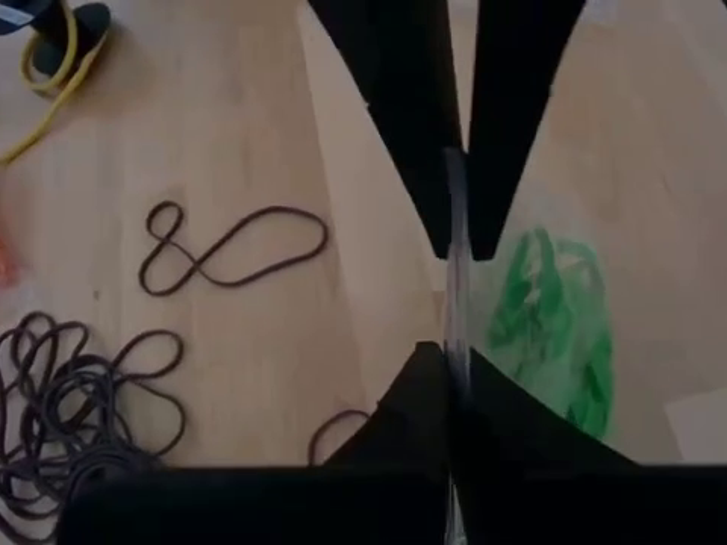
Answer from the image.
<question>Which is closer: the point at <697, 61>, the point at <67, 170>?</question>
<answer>I'd say the point at <697, 61>.</answer>
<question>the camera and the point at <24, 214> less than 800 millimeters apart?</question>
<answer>Yes</answer>
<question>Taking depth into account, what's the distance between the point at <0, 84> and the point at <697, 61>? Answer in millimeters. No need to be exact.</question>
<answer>They're about 470 millimeters apart.</answer>
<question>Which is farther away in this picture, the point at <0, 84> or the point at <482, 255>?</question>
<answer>The more distant is the point at <0, 84>.</answer>
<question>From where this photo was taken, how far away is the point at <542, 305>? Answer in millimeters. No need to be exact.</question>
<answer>The point at <542, 305> sits about 212 millimeters away.</answer>
